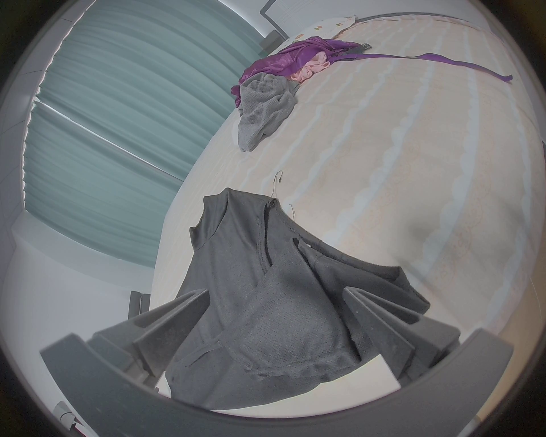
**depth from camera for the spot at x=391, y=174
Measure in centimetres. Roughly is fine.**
It's roughly 12 cm from the lens.

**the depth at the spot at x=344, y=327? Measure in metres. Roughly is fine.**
0.09 m from the camera.

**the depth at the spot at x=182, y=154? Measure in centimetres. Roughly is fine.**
The depth is 122 cm.

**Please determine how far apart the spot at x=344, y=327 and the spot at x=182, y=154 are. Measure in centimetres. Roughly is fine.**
My estimate is 162 cm.

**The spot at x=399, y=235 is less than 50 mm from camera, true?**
No.

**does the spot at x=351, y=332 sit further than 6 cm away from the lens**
Yes.

